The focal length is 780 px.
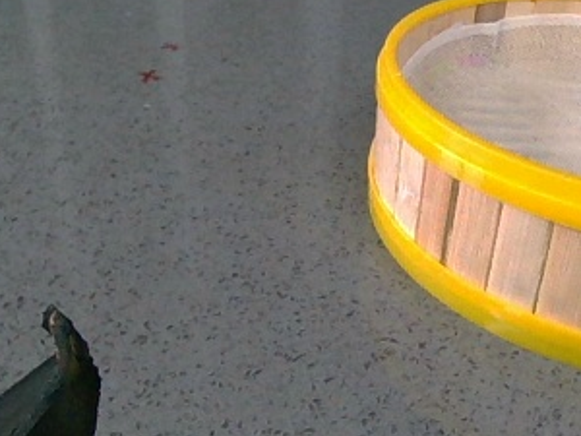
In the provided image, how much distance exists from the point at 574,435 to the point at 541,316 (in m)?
0.040

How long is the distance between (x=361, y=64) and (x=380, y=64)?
0.576ft

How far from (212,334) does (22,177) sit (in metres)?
0.141

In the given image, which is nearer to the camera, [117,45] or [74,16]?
[117,45]

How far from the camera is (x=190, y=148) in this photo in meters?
0.379

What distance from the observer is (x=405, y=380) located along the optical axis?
0.804 feet

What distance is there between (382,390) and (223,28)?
1.149 ft

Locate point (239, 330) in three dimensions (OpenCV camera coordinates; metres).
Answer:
(-0.017, 0.038, 0.265)

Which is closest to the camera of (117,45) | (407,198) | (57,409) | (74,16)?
(57,409)

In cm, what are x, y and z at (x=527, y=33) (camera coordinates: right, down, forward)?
(12.3, -9.5, 39.1)

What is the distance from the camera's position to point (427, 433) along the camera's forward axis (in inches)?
8.92

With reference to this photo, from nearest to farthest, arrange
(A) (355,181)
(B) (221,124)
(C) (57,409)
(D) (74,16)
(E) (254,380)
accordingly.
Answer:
1. (C) (57,409)
2. (E) (254,380)
3. (A) (355,181)
4. (B) (221,124)
5. (D) (74,16)

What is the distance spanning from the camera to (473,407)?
0.772 ft

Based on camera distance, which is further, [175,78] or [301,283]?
[175,78]

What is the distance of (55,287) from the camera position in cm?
28.5

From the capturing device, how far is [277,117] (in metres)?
0.410

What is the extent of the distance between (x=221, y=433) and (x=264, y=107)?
0.749 feet

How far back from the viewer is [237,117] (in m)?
0.410

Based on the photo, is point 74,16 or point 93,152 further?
point 74,16

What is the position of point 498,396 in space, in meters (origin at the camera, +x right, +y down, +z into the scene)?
(0.065, 0.056, 0.239)

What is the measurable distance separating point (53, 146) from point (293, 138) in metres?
0.116

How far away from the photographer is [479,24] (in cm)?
38.1

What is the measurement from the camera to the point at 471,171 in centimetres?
24.3
